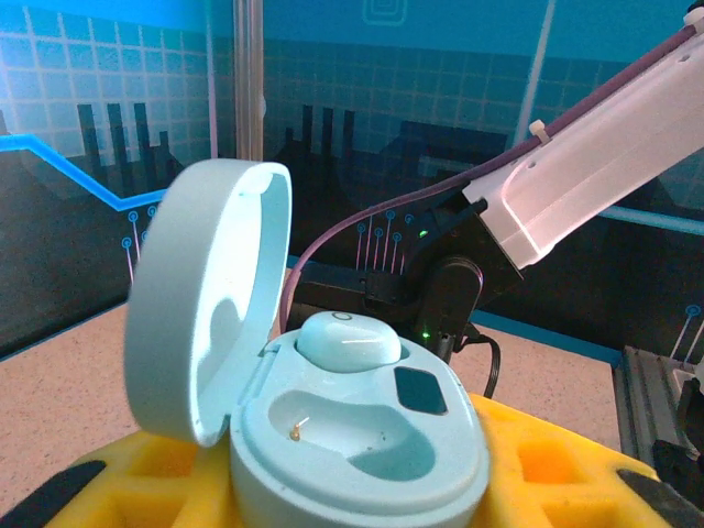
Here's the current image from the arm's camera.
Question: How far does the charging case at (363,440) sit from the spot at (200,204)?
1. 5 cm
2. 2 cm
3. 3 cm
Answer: 1

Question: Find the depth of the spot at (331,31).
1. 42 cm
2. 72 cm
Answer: 2

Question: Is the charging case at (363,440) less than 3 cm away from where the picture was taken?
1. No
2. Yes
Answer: 1

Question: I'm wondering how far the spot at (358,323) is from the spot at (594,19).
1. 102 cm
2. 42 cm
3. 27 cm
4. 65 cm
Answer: 4

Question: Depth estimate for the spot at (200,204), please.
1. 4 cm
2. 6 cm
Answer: 2

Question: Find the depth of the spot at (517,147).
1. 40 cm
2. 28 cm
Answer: 2

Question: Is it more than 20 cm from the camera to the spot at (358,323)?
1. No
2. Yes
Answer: 1

